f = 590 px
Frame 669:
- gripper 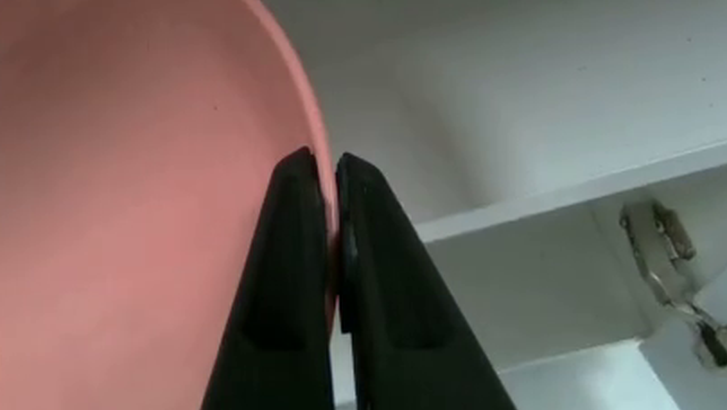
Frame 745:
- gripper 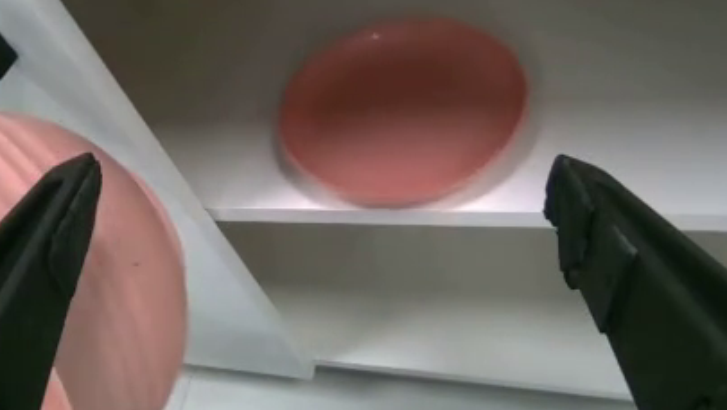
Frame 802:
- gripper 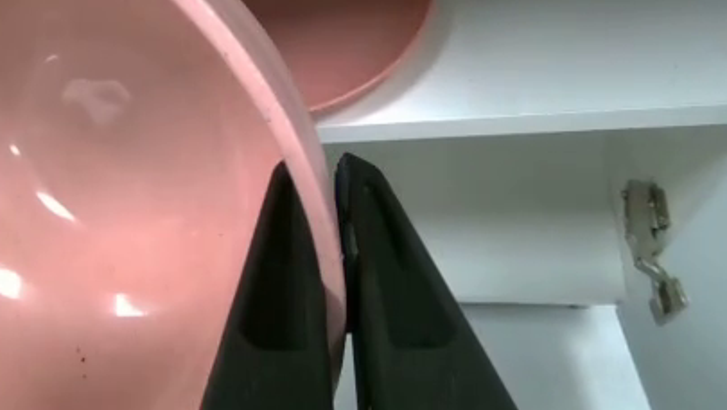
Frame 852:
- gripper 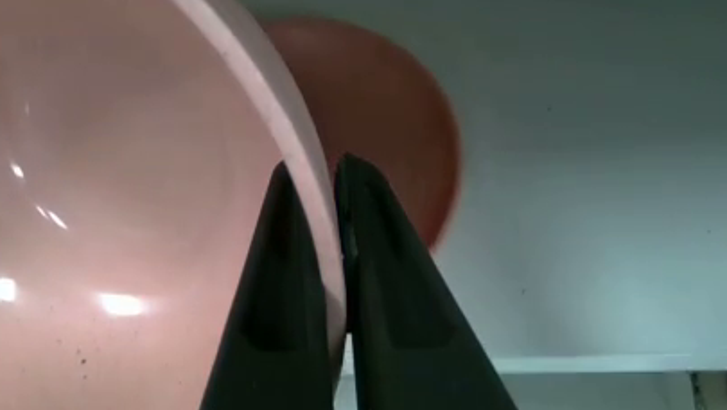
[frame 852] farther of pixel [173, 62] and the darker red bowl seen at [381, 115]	the darker red bowl seen at [381, 115]
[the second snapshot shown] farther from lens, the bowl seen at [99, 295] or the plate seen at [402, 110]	the plate
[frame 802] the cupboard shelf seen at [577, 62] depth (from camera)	31.6 cm
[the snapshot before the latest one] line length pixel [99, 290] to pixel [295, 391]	11.1 cm
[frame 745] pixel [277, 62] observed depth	47.9 cm
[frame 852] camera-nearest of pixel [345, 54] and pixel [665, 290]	pixel [665, 290]
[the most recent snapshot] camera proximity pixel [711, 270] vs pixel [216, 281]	pixel [216, 281]
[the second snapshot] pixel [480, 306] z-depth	63.1 cm
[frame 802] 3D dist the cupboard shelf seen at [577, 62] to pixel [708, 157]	11.3 cm
